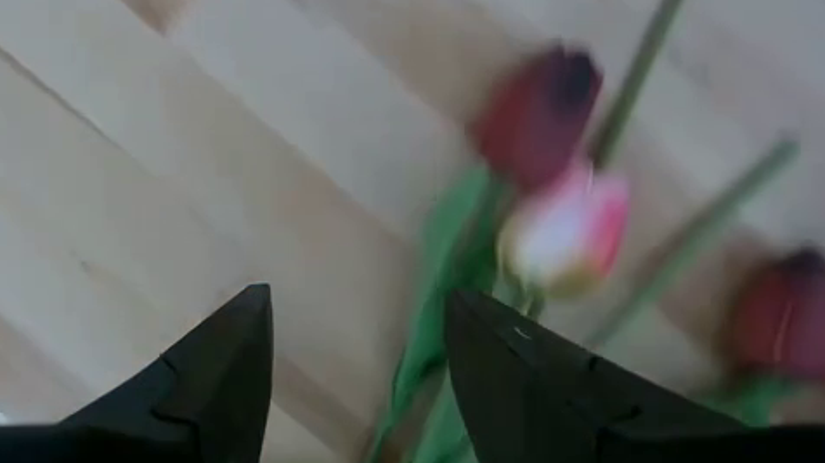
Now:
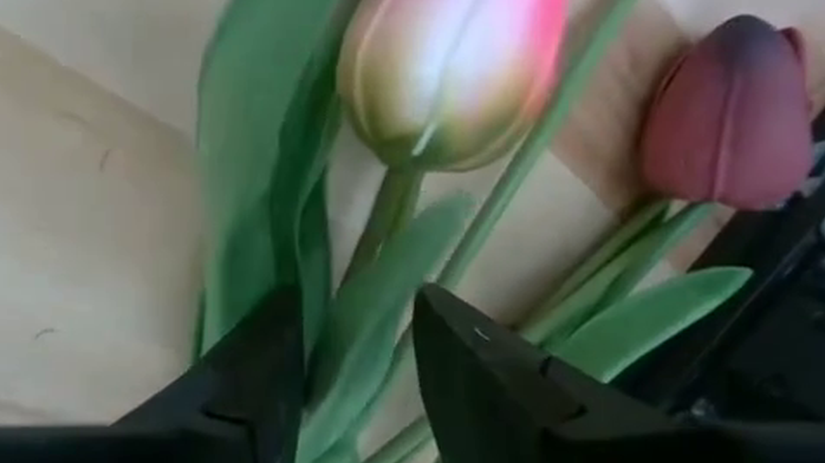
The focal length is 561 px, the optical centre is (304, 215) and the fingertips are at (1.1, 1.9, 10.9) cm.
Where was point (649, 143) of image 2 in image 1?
[742, 328]
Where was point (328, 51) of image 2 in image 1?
[487, 240]
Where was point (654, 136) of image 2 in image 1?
[745, 323]
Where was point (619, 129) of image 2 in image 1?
[722, 314]
